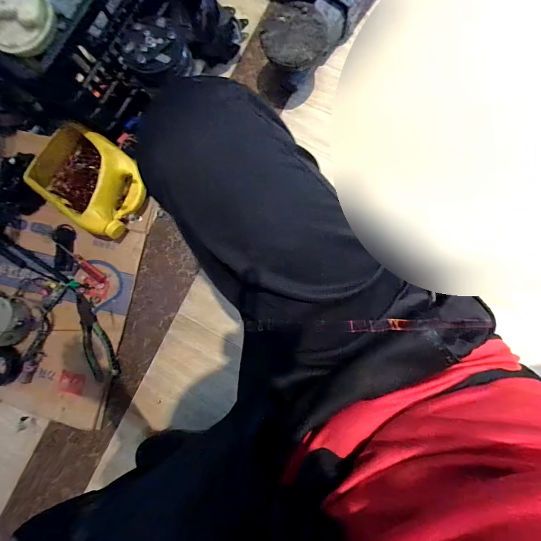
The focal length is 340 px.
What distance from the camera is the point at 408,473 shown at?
24.7cm

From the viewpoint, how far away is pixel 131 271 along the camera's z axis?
0.769 m

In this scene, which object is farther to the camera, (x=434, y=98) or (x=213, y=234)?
(x=434, y=98)

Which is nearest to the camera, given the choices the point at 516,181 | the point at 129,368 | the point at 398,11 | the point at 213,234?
the point at 213,234

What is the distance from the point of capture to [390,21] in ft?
2.694

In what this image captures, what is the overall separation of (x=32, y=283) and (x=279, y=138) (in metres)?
0.780

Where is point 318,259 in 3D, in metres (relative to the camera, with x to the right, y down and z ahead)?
(0.044, -0.010, 0.309)

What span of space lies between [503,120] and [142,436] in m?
1.209

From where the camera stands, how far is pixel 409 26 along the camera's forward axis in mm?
847

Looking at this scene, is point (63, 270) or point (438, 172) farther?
point (438, 172)

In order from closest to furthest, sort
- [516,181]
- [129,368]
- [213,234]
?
[213,234] → [129,368] → [516,181]

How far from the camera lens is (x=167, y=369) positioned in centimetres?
74.3

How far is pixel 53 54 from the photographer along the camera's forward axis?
0.632 meters

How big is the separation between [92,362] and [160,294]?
0.199m

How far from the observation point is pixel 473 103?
3.081ft

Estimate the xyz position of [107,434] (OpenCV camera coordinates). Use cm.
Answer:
(-35.2, 35.5, 73.2)

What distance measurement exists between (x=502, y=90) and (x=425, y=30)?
26.5 cm

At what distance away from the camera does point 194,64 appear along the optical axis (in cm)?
68.0

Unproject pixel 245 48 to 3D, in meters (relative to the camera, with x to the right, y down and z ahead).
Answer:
(-0.060, -0.528, 0.809)

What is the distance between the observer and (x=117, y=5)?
61.4 centimetres

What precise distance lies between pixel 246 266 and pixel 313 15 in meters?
0.611

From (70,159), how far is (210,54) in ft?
1.351
